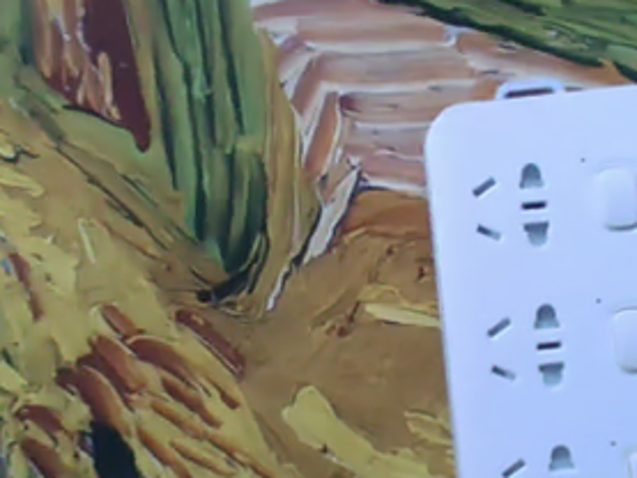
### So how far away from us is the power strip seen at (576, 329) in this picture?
30 centimeters

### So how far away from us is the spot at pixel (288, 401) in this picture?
33 centimeters

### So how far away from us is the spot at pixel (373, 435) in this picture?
33 centimeters

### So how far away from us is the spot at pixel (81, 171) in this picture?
34 centimeters

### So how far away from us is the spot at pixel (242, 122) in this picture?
34 centimeters

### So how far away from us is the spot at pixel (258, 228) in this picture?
34 centimeters

